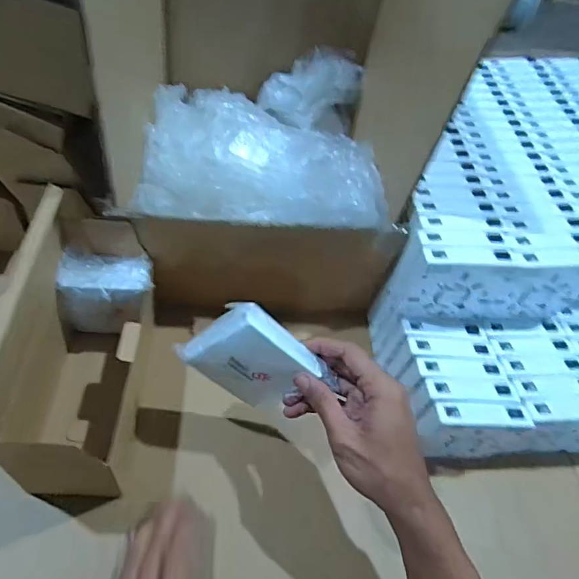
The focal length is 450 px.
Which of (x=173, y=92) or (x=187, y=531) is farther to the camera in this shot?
(x=173, y=92)

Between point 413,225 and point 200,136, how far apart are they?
26.0cm

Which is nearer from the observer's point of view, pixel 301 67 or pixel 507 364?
pixel 507 364

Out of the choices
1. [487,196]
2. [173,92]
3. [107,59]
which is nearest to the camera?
[107,59]

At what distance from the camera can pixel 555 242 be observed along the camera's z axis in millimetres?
458

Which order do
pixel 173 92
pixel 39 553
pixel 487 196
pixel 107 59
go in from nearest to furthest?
pixel 39 553, pixel 107 59, pixel 487 196, pixel 173 92

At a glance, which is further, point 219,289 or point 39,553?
point 219,289

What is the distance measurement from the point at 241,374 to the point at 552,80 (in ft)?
1.96

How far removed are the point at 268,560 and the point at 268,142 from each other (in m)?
0.42

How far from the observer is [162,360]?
508 mm

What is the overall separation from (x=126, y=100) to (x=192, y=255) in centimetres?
19.5

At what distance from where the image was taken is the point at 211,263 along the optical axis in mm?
506

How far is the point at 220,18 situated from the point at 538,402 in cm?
54.7

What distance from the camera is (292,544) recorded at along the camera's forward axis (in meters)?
0.42

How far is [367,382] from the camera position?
367mm

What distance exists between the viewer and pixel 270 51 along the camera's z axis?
56.6 cm

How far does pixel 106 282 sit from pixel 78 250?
4.8 cm

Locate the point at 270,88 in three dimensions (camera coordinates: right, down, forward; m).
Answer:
(-0.029, -0.275, 0.592)

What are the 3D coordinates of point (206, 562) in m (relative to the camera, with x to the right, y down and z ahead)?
(-0.073, 0.230, 0.390)

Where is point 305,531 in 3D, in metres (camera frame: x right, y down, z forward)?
(0.011, 0.219, 0.430)

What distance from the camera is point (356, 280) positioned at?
565mm

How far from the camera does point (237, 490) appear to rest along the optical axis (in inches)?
17.04

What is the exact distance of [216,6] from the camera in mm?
525
